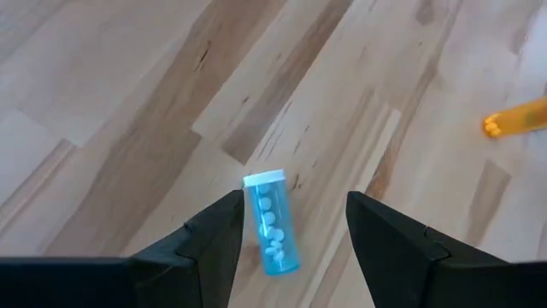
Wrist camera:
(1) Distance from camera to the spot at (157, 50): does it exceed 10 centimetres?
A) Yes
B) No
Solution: A
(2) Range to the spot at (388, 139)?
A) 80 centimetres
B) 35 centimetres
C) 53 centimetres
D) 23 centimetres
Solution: D
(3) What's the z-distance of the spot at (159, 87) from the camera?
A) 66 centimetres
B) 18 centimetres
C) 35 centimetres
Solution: B
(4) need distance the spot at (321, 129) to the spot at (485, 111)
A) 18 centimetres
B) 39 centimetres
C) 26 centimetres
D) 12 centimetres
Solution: A
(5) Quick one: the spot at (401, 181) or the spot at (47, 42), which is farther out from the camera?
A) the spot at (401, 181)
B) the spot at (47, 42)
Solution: A
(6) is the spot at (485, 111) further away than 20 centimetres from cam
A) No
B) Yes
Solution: B
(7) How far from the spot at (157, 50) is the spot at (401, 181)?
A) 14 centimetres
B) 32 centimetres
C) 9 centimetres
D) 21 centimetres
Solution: D
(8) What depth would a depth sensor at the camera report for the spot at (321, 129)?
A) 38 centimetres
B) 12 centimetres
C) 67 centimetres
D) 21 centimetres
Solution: D
